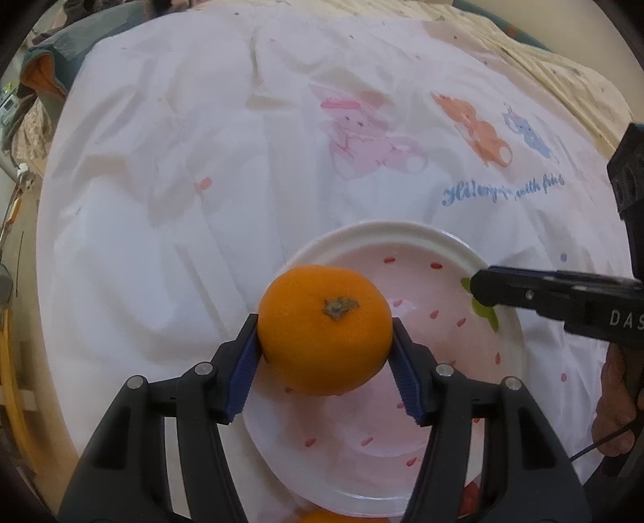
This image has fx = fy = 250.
Q: Width across the large orange at (325,327), please. (Unit: cm)
A: 5.4
